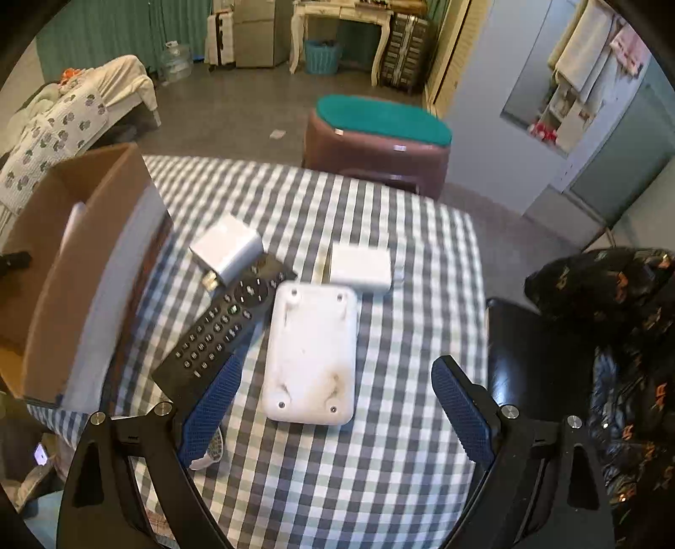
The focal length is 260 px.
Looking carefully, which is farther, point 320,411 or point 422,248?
point 422,248

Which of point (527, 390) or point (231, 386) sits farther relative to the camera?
point (527, 390)

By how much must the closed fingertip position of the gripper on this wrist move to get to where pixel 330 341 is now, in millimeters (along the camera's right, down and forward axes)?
(-6, 5, 57)

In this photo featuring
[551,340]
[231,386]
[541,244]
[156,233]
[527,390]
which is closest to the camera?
[231,386]

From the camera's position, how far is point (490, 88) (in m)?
0.644

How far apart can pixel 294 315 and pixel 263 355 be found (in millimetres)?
44

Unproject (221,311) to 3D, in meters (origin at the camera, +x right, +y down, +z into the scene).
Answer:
(-0.093, 0.022, 0.195)

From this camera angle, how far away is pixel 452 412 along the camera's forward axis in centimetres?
8.2

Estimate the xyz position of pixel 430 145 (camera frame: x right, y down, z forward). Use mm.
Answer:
(194, -285, 459)

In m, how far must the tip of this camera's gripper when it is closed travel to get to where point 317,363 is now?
0.054

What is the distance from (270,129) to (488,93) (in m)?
1.063

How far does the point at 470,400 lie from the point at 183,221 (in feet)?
0.978

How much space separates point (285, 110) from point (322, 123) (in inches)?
45.05

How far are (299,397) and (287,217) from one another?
0.178 meters

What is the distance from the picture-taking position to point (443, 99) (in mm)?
1205

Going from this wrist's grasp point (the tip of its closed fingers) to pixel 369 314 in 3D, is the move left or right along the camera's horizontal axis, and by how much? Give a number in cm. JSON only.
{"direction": "right", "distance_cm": 2.7}

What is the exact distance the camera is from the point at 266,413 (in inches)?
6.24

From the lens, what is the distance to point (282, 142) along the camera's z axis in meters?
1.120

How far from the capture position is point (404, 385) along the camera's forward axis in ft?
0.652

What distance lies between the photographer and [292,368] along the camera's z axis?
173mm

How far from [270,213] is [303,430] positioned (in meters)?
0.210

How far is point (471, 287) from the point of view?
246 mm

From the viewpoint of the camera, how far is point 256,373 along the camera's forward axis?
19.2 cm

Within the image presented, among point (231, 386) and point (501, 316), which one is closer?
point (231, 386)

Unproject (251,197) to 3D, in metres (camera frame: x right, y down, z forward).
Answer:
(-0.096, -0.097, 0.269)

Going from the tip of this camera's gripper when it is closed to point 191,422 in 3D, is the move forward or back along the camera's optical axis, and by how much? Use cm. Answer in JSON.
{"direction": "back", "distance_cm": 6.8}

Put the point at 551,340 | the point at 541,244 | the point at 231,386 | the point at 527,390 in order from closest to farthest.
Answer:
1. the point at 231,386
2. the point at 527,390
3. the point at 551,340
4. the point at 541,244
